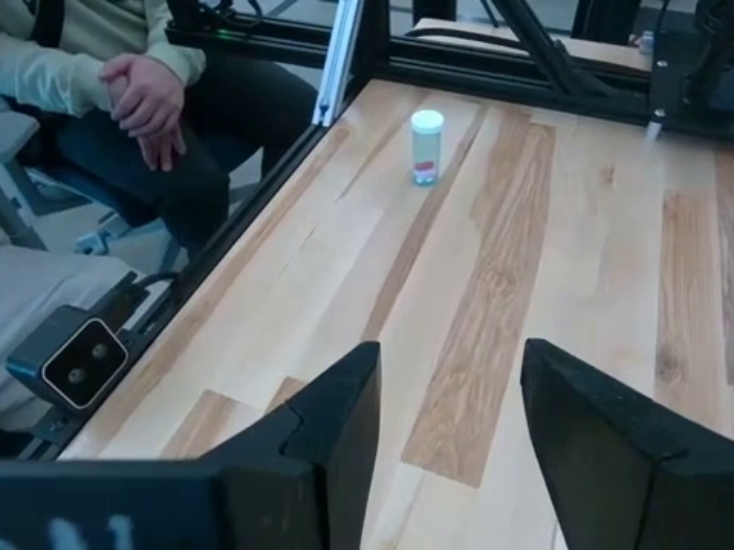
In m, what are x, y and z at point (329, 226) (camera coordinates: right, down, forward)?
(-0.030, -0.040, 0.414)

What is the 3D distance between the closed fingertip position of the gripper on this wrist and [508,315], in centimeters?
24.7

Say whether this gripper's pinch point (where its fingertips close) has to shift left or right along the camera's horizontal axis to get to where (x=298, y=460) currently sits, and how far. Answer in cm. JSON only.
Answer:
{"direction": "left", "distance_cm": 2.8}

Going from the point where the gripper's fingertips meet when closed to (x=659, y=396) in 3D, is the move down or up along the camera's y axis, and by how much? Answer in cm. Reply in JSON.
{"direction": "down", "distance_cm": 5.6}

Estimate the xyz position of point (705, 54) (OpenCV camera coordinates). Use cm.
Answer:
(30.9, -20.2, 42.7)

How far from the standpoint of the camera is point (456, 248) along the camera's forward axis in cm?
38.8

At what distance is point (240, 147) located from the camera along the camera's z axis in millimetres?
1160

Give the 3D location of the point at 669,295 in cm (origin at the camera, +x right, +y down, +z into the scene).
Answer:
(21.9, 1.5, 34.2)

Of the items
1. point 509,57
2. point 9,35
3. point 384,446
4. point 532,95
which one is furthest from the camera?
point 9,35

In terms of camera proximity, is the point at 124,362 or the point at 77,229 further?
the point at 77,229

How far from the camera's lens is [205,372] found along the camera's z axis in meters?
0.33

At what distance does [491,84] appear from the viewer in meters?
0.53

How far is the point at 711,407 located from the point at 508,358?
0.412ft

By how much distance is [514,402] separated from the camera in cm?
29.9

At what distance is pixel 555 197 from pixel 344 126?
225 mm

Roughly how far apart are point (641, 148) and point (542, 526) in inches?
14.65

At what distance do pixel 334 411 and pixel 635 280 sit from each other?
348mm

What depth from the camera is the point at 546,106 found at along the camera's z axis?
513mm

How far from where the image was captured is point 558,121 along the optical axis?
1.634 ft

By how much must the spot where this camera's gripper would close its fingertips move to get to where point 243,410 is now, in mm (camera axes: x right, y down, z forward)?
(-94, 64, 202)

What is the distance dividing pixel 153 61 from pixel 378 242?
1.891 ft

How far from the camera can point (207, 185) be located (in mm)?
992

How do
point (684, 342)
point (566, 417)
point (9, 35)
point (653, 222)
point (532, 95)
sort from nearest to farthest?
1. point (566, 417)
2. point (684, 342)
3. point (653, 222)
4. point (532, 95)
5. point (9, 35)

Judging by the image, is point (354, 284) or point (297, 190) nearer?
point (354, 284)

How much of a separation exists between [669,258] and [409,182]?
223 mm

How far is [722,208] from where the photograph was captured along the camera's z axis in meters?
0.40

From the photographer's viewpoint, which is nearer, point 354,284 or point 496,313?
point 496,313
